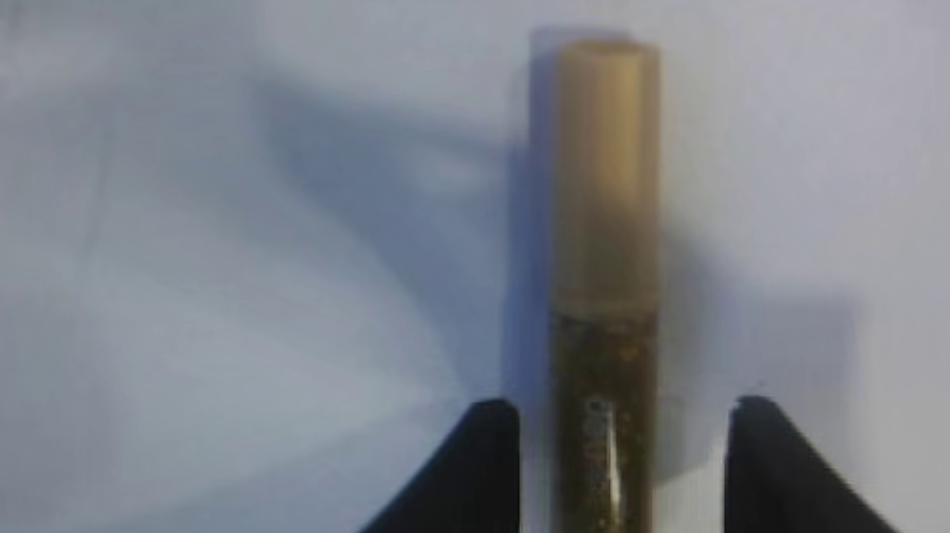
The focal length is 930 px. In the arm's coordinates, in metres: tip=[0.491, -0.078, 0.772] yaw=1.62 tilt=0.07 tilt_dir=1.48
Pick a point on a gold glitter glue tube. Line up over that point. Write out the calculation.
Gold glitter glue tube: at (602, 365)
Going straight down, the gripper lands at: (625, 463)
Offset right in the picture ~ -0.004 m
Offset up in the picture ~ 0.017 m
Picture right, in the arm's axes = (cos(yaw), sin(yaw)) = (cos(1.62), sin(1.62)) = (-0.049, 0.999)
Picture up, in the arm's axes = (-sin(yaw), cos(yaw)) = (-0.999, -0.049)
Move = offset right * picture right + offset up * picture up = -0.004 * (-0.049, 0.999) + 0.017 * (-0.999, -0.049) = (-0.017, -0.005) m
Goal = tip + move = (0.491, -0.078) + (-0.017, -0.005) = (0.474, -0.083) m
Distance to move = sqrt((-0.017)**2 + (-0.005)**2) = 0.018 m
Already lined up (within 0.02 m)? 0.018 < 0.02, so yes
